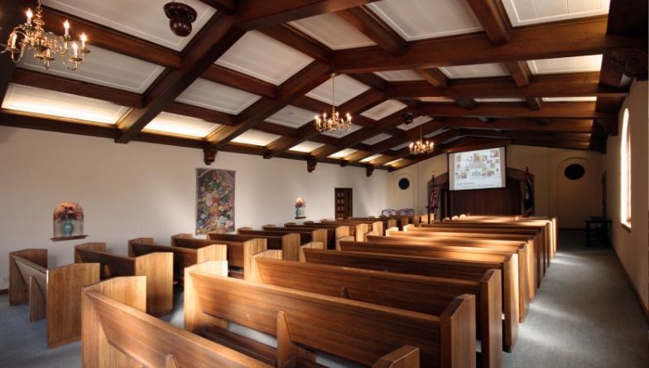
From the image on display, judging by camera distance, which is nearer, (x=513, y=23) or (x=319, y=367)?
(x=319, y=367)

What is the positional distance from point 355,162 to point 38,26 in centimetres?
1002

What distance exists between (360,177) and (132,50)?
31.5 feet

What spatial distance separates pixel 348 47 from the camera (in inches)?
201

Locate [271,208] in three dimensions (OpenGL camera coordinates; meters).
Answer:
(-1.38, -0.64, -9.11)

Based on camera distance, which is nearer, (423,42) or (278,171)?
(423,42)

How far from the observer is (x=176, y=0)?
11.4 feet

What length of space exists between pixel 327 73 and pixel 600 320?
14.7ft

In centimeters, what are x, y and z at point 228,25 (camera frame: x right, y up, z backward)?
(-106, 175, -383)

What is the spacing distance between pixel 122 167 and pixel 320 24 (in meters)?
4.36

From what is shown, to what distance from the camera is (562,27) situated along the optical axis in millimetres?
3674

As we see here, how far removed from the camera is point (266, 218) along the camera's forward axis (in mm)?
8906

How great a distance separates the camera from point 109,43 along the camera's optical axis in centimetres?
388

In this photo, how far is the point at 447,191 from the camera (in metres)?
13.7

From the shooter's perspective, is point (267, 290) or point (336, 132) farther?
point (336, 132)

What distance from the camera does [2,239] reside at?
4836mm

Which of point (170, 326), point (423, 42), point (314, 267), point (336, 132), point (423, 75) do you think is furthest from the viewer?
point (336, 132)

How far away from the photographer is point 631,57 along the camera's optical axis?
3.38 m

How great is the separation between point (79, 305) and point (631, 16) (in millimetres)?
5544

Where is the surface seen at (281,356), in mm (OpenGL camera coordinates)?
(-246, -994, -1997)

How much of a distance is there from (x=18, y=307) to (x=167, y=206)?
9.60 feet

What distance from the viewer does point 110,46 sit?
3898 mm

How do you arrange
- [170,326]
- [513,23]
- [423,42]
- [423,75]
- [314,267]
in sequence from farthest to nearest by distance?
[423,75] → [423,42] → [513,23] → [314,267] → [170,326]
